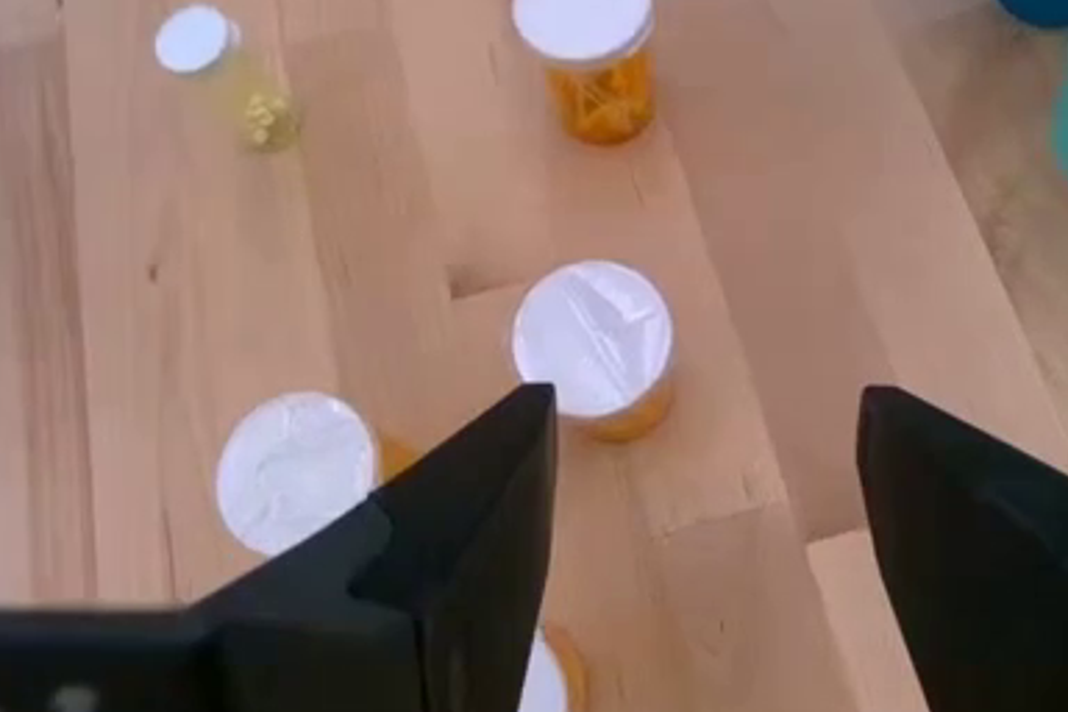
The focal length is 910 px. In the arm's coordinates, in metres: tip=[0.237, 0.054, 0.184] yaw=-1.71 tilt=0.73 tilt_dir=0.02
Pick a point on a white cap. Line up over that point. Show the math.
White cap: at (582, 6)
Going straight down, the gripper lands at: (751, 547)
Gap right in the picture ≈ -0.047 m
Gap up in the picture ≈ 0.162 m
Picture right, in the arm's axes = (cos(yaw), sin(yaw)) = (cos(-1.71), sin(-1.71)) = (-0.139, -0.990)
Picture up, in the arm's axes = (-sin(yaw), cos(yaw)) = (0.990, -0.139)
Move = gap right · picture right + gap up · picture up = -0.047 · (-0.139, -0.990) + 0.162 · (0.990, -0.139) = (0.167, 0.024) m
Target = tip + move = (0.237, 0.054) + (0.167, 0.024) = (0.404, 0.078) m
Length of the move = √(0.167² + 0.024²) = 0.169 m
Already lined up (within 0.02 m)? 0.169 ≥ 0.02, so no
